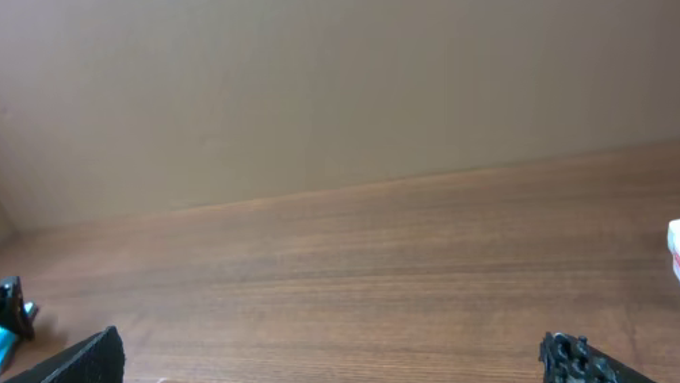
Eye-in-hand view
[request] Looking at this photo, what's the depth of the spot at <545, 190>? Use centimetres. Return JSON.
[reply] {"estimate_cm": 50.4}
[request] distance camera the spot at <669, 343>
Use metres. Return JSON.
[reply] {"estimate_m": 0.286}
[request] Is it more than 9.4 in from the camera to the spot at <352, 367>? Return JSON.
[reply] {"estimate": true}
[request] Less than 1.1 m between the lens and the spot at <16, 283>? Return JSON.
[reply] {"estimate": true}
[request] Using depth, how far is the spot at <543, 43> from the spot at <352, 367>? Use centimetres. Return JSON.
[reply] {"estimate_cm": 42.2}
